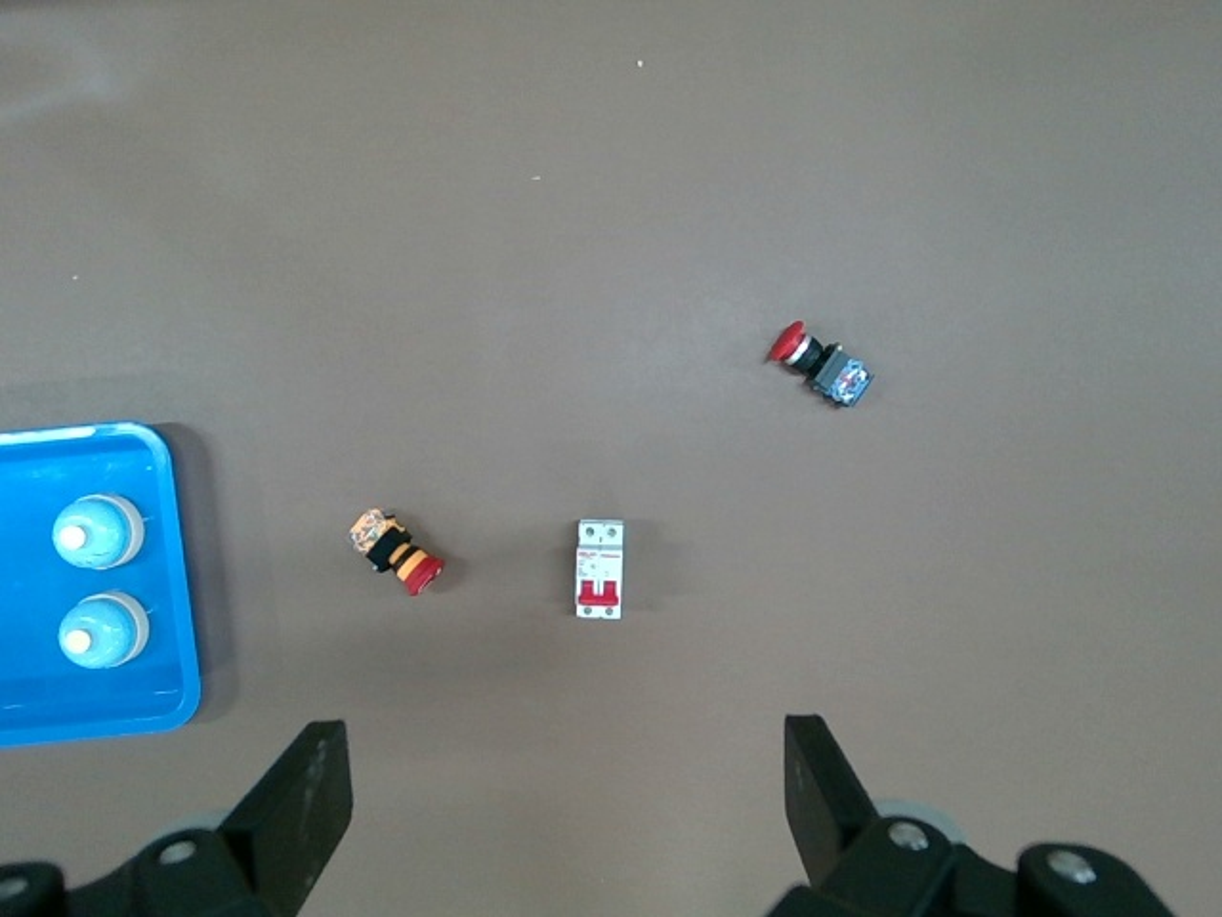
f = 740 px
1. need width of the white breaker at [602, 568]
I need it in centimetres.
3.7
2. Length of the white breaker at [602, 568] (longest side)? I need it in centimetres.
7.7
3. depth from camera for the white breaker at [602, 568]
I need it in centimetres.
57.1
